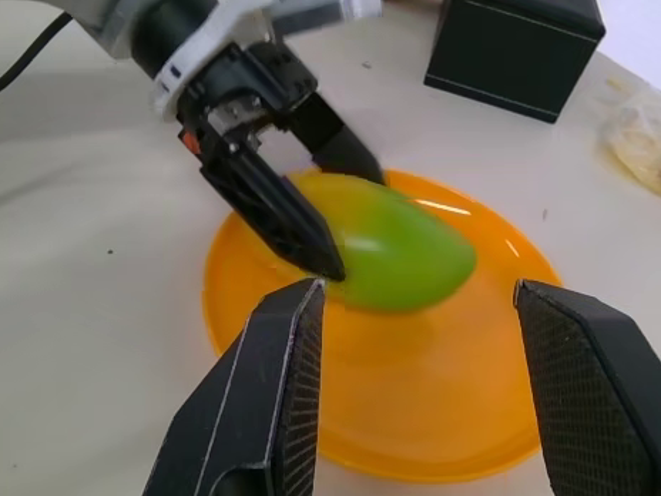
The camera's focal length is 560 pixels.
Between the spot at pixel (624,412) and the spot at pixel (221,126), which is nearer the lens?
the spot at pixel (624,412)
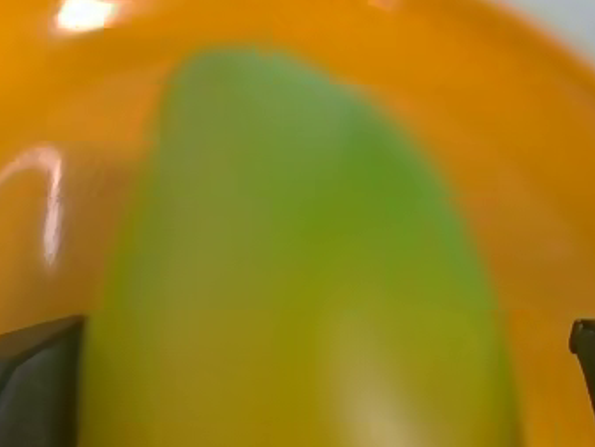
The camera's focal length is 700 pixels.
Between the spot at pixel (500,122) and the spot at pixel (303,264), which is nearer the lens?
the spot at pixel (303,264)
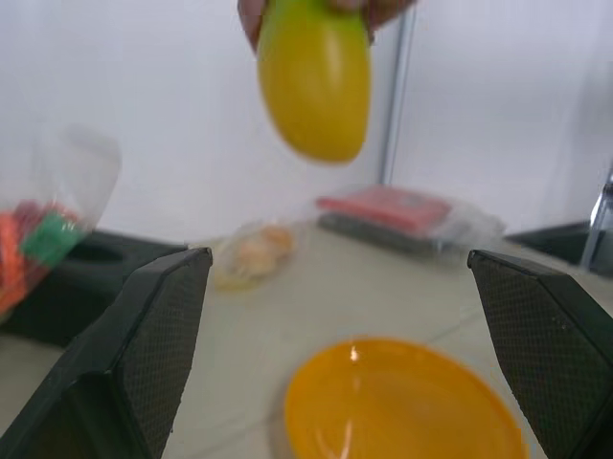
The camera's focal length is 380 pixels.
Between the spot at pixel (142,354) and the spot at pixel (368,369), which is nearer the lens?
the spot at pixel (142,354)
